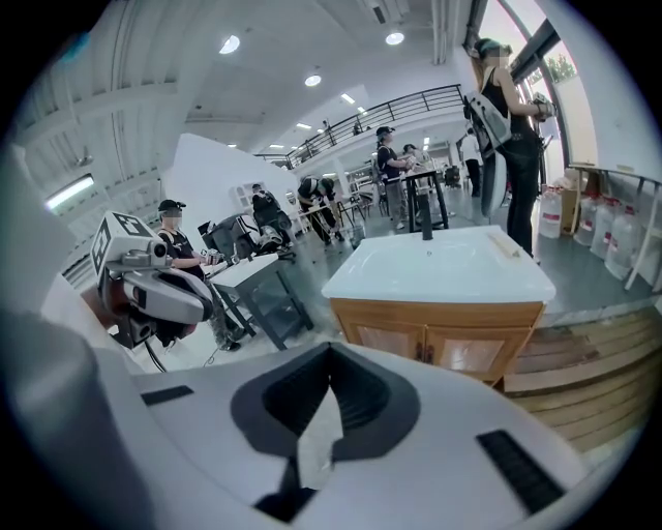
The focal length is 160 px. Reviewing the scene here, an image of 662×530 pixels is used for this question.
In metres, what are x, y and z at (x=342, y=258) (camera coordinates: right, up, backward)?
(0.131, 0.090, -2.064)

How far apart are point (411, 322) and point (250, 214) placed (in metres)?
3.239

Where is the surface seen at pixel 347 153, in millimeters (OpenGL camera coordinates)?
(464, 3709, -4543)

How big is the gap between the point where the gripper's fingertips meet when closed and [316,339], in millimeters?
1339

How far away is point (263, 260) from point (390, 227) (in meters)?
2.055

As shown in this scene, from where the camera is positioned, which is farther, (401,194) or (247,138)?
(247,138)

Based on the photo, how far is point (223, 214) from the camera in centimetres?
302.9

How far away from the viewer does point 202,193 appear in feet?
8.458

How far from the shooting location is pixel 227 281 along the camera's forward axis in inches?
40.79

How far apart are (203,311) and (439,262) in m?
0.536

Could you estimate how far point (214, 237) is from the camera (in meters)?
2.245

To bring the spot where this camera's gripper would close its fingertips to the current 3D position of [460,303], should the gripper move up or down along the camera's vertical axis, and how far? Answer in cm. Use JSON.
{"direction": "down", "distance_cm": 3.2}

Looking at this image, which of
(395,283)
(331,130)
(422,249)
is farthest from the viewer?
(331,130)

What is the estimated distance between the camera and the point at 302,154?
199.82 inches

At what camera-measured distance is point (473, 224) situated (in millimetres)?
1588

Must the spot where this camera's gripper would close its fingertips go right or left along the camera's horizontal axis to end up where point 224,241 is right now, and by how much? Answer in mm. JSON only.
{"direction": "left", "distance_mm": 1738}

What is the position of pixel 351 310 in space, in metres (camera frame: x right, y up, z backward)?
(0.055, -0.138, -0.466)

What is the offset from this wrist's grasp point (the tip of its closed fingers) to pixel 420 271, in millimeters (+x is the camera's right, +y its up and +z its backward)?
(257, 34, -305)

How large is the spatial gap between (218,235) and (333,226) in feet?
6.279

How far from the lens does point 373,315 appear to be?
42.9 centimetres

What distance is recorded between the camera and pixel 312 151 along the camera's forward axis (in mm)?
5022

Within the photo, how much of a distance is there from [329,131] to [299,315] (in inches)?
236.91

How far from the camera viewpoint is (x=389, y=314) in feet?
1.303

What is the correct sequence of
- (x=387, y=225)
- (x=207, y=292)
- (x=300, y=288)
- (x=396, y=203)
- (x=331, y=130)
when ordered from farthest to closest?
1. (x=331, y=130)
2. (x=387, y=225)
3. (x=396, y=203)
4. (x=300, y=288)
5. (x=207, y=292)

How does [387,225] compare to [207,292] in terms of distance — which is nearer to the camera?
[207,292]

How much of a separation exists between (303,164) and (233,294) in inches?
224.16

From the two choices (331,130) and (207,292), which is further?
(331,130)
